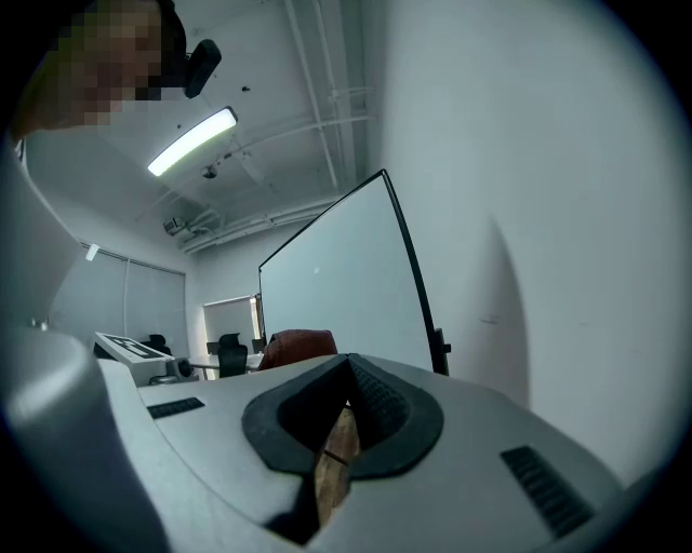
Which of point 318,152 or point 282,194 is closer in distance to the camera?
point 318,152

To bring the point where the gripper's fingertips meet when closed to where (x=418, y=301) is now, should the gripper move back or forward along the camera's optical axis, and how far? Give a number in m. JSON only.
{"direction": "forward", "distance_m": 0.350}

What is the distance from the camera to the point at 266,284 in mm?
1166

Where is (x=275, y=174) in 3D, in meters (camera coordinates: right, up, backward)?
(-1.201, 1.676, -2.330)

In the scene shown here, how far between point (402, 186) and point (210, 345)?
3639 millimetres

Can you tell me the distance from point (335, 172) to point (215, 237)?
2284 millimetres

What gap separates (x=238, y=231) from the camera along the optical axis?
7.748ft

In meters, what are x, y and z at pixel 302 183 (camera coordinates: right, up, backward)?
(-0.799, 1.621, -2.592)

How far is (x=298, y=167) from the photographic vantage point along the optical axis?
2.32 metres

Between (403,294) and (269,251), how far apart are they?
2752mm

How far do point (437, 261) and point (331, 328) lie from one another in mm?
816

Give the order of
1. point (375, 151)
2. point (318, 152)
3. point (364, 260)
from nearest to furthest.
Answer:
point (364, 260) < point (375, 151) < point (318, 152)

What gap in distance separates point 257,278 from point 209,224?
1344 mm

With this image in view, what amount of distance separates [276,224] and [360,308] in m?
2.32

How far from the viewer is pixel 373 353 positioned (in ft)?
1.80

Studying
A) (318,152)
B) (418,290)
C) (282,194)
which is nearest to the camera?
(418,290)

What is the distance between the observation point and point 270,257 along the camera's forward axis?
3.703 feet

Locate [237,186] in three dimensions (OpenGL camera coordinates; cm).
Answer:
(-191.2, 154.8, -231.6)

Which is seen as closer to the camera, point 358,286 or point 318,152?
point 358,286

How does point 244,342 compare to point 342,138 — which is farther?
point 244,342

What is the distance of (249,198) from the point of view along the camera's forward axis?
257.3 cm

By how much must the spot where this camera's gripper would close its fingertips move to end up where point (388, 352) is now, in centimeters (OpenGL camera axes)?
(14.4, -20.6, -40.6)

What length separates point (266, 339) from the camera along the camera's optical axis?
1.16 m

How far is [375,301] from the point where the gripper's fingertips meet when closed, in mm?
462

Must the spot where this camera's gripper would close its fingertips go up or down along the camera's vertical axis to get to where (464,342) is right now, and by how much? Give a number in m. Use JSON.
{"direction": "down", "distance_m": 0.337}

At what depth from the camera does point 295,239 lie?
906 mm

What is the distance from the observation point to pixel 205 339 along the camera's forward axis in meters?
2.47
